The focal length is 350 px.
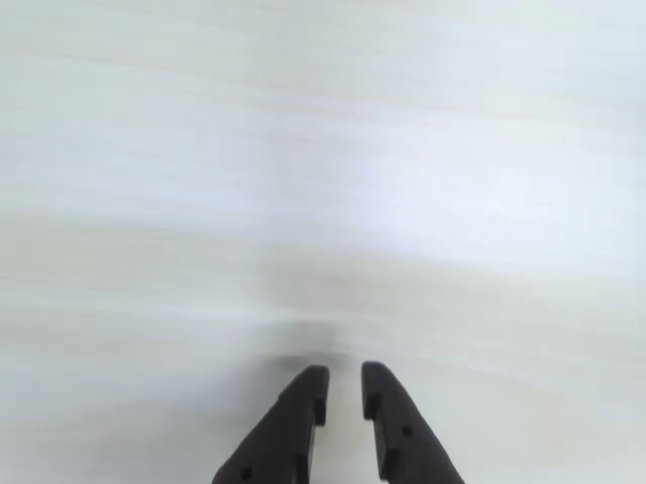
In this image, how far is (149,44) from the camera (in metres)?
0.13

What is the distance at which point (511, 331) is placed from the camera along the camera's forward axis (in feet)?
0.43

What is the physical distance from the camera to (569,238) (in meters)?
0.13

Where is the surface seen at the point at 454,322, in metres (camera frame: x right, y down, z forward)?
(0.060, 0.022, 0.133)

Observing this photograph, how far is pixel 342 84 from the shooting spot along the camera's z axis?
0.13 m

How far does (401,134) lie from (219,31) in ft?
0.25

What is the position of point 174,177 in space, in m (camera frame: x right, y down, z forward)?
(-0.045, -0.032, 0.130)

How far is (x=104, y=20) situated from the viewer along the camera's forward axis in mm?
127

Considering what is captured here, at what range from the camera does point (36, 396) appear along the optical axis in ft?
0.43

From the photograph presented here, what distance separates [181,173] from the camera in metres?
0.13

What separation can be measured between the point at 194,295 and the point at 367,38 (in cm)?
11.5

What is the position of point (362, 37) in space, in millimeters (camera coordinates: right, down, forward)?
(25, -84, 129)

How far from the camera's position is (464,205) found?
0.13m

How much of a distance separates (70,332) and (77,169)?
0.198 feet

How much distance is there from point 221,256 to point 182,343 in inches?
1.41

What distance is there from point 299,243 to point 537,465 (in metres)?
0.12

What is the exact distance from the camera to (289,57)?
130 millimetres

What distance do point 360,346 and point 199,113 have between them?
0.11m
